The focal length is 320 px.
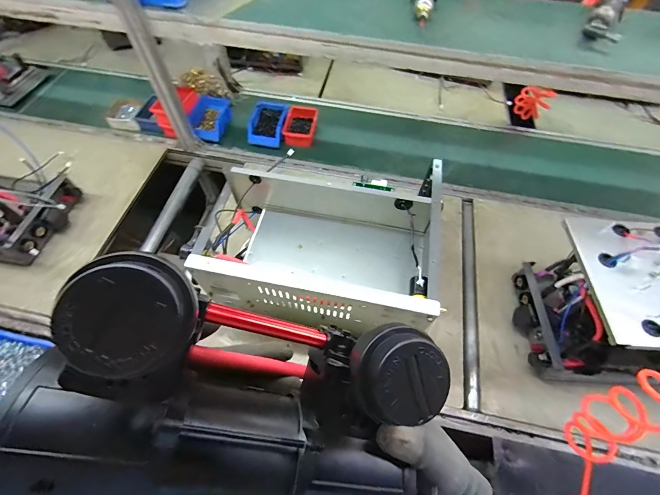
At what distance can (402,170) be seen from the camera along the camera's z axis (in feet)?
3.320

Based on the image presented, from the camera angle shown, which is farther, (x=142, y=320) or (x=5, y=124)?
(x=5, y=124)

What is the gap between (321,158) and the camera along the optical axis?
3.502 feet

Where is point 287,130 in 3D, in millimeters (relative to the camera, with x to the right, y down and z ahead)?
(-145, -397, 1073)

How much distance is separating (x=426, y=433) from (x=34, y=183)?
121.6 centimetres

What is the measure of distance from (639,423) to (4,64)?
2027 millimetres

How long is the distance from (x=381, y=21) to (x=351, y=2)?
0.091 m

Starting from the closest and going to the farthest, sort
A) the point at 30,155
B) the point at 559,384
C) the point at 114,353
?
the point at 114,353 < the point at 559,384 < the point at 30,155

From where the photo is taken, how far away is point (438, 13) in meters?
0.761

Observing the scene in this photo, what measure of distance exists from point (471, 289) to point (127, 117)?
1.281m

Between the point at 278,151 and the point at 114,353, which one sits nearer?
the point at 114,353

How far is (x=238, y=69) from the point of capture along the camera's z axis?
1.267 meters

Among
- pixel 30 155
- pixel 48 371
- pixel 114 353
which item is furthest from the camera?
pixel 30 155

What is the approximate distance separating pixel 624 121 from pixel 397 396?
151.2 cm

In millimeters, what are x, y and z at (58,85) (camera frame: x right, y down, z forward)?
(-1070, -638, 1250)

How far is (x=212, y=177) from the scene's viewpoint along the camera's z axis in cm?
119.2

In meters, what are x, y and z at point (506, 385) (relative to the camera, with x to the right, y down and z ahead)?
(0.395, 0.309, 0.709)

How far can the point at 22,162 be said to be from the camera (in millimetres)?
1022

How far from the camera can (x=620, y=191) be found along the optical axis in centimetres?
110.1

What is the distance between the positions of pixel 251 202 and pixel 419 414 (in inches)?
27.56

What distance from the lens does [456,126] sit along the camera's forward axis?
1131mm

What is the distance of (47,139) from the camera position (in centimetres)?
107.2
